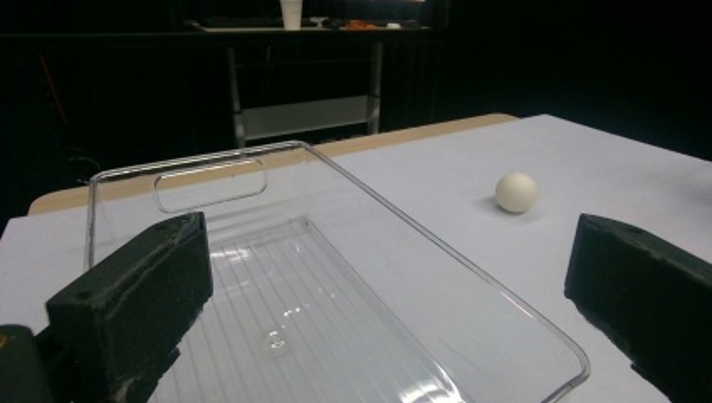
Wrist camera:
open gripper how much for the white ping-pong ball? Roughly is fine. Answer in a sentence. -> My estimate is 0.04 meters.
